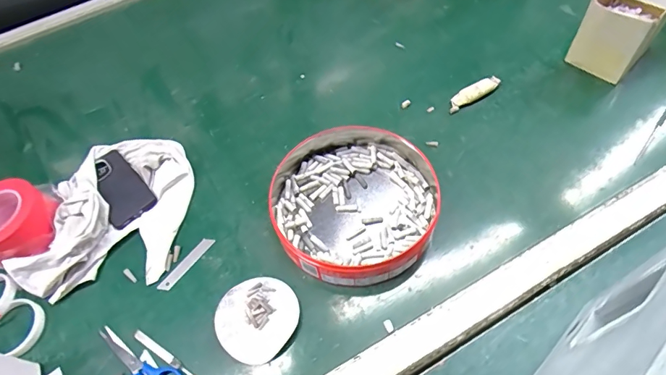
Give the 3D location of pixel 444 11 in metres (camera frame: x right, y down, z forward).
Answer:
(0.234, -0.370, 0.872)

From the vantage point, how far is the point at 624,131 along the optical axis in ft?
2.176

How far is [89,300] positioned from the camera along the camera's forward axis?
614 mm

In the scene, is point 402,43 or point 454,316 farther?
point 402,43

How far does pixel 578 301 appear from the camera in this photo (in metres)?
0.547

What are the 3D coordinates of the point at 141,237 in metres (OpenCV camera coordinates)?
(-0.302, 0.079, 0.653)

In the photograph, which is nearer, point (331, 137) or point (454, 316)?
point (454, 316)

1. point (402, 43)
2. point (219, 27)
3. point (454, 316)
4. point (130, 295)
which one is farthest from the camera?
point (219, 27)

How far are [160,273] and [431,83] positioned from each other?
573 mm

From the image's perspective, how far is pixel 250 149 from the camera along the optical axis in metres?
0.739

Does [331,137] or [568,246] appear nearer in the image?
[568,246]

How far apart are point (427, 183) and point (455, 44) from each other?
33.4 centimetres

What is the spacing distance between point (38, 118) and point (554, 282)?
38.33 inches

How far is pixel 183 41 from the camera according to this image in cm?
108.8

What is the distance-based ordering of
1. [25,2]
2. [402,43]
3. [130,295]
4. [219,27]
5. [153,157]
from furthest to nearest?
[25,2] > [219,27] > [402,43] > [153,157] > [130,295]

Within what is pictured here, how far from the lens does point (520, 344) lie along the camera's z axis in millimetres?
528

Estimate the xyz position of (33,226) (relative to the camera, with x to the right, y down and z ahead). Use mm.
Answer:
(-438, 57, 605)

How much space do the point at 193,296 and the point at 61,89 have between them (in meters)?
0.717

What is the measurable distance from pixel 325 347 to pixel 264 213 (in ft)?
0.748

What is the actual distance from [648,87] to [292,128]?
24.31 inches

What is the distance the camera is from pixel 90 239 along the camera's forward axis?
2.039 feet

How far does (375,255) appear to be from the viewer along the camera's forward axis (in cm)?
60.4

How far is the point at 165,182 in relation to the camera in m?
0.689
